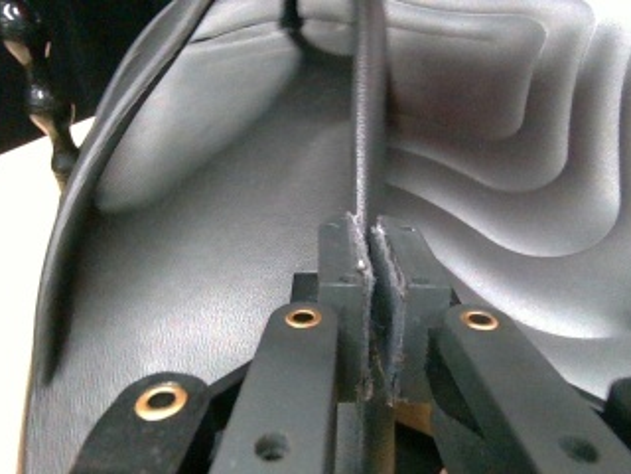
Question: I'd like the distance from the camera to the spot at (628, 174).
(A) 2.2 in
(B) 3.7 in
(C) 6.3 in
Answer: (C) 6.3 in

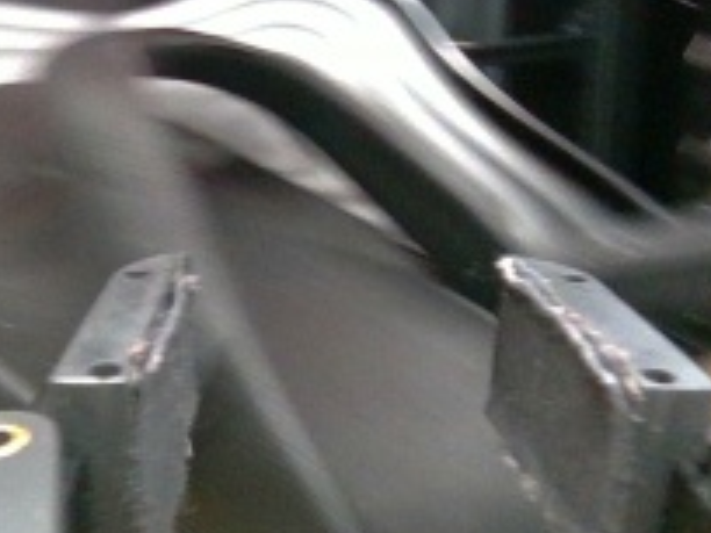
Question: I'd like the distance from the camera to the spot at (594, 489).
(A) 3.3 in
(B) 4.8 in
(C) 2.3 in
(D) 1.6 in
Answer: (A) 3.3 in

